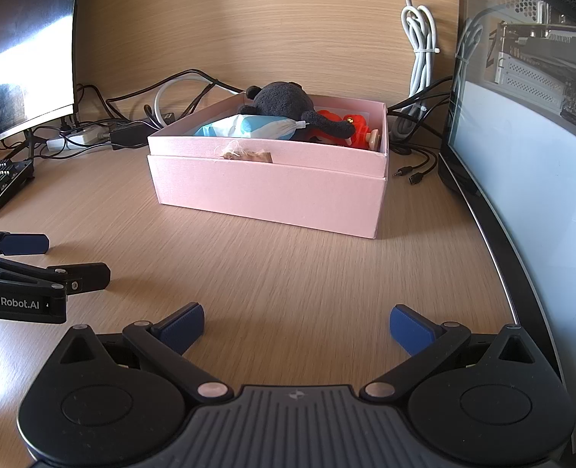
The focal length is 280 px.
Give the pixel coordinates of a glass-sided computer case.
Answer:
[529, 134]

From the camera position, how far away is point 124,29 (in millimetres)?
366

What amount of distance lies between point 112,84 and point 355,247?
0.56 meters

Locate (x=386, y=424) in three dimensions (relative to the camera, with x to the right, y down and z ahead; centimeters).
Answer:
(1.9, 3.7, 4.4)

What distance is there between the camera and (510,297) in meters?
0.13

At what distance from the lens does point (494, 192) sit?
189mm

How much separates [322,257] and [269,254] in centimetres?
3.8

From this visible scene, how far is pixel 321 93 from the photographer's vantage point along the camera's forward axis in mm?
382

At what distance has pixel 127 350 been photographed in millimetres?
76

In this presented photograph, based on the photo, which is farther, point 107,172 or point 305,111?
point 107,172

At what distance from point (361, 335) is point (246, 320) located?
2.59 inches

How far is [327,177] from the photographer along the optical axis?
0.654 ft

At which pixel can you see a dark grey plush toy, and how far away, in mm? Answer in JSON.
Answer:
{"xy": [289, 100], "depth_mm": 283}

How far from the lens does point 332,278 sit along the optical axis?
18.5 centimetres

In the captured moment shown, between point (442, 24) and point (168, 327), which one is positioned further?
point (442, 24)

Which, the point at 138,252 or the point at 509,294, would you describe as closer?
the point at 509,294

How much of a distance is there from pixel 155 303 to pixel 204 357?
0.05 meters

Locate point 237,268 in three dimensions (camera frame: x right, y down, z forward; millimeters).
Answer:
(-35, 23, 193)

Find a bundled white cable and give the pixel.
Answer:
(420,47)

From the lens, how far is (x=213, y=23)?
348 millimetres
